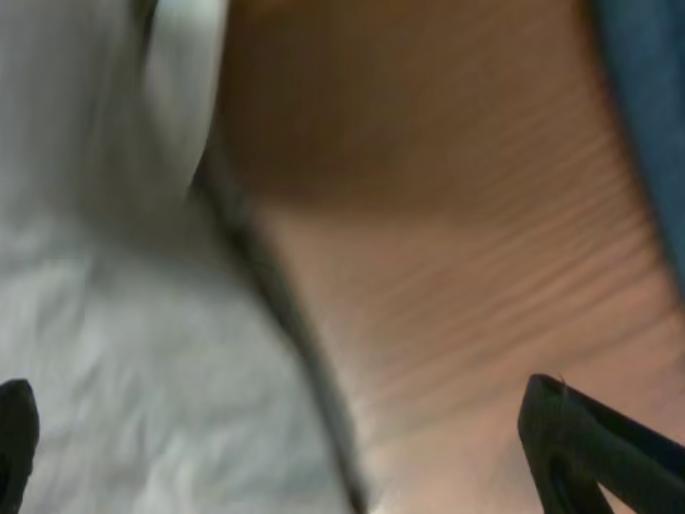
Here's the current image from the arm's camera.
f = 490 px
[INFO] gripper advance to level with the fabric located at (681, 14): 109 mm
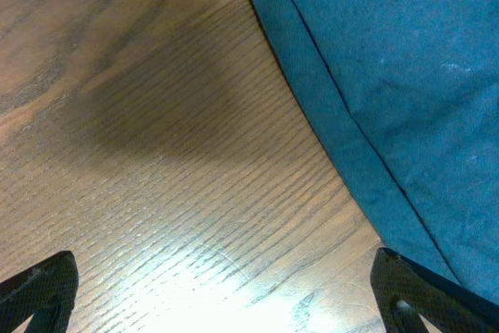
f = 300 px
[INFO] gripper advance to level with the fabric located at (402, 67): 118 mm
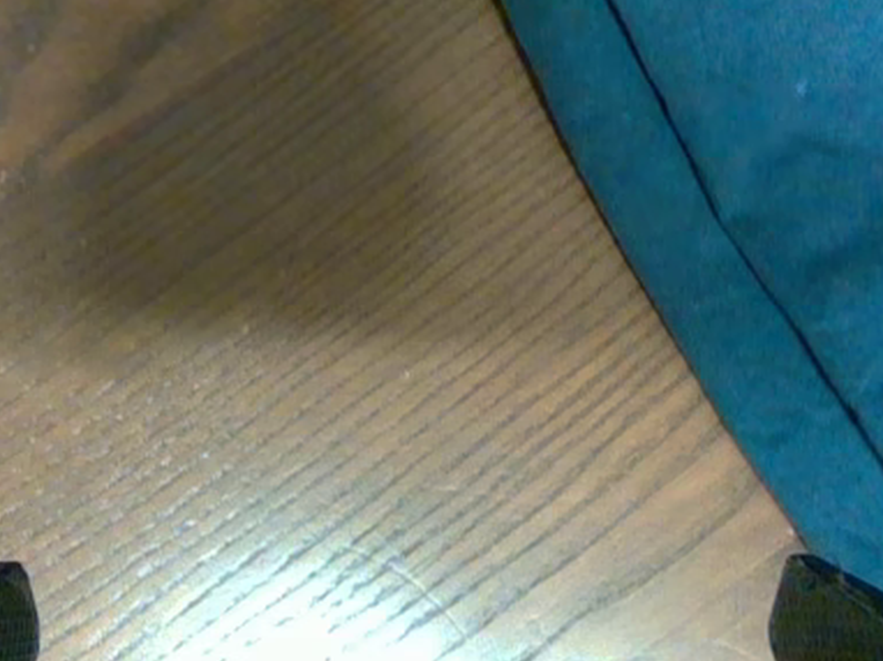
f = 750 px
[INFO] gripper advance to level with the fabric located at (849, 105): 118 mm
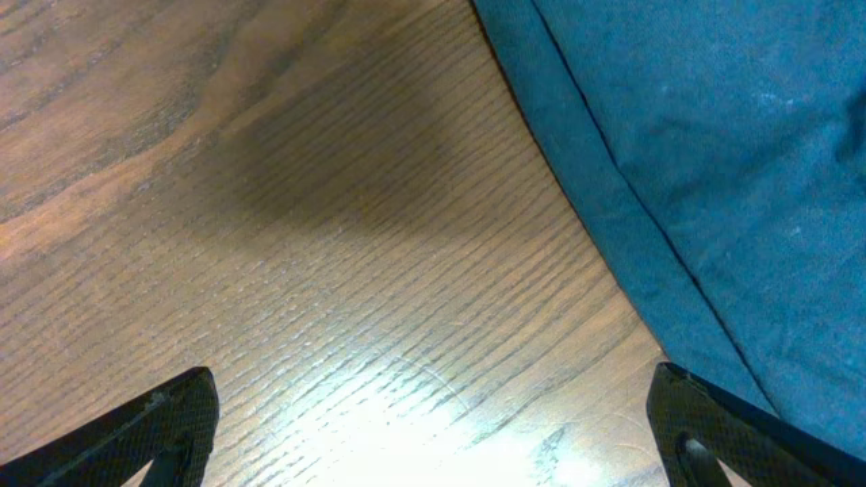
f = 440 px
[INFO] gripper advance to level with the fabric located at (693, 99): 118 mm
